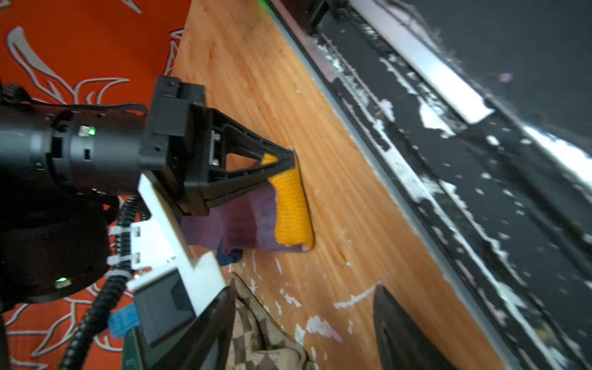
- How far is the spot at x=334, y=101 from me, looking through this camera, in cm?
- Looks like 17.6 cm.
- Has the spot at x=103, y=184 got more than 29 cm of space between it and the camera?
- Nope.
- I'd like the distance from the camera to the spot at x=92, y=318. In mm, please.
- 115 mm or so.
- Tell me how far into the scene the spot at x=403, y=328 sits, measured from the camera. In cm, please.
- It's 6.4 cm away.
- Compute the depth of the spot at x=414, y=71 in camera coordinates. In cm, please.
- Around 13.5 cm.
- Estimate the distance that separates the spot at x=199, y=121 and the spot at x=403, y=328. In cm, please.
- About 16.1 cm apart.
